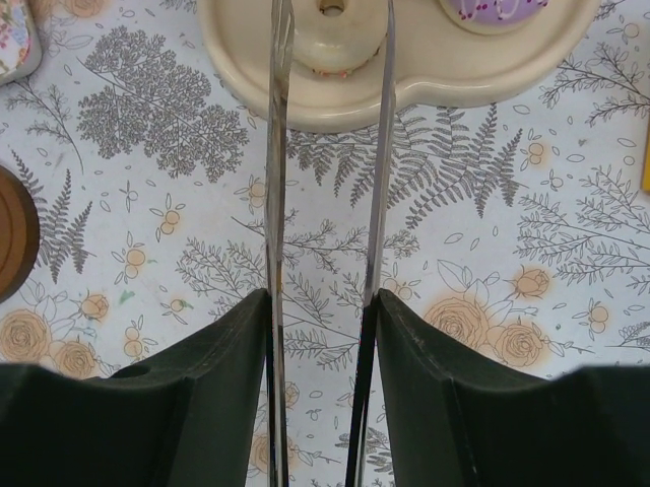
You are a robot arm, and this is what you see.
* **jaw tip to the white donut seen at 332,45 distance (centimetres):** 16
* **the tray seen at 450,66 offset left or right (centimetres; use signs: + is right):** 8
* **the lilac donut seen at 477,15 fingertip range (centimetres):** 19
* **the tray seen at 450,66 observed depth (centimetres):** 25
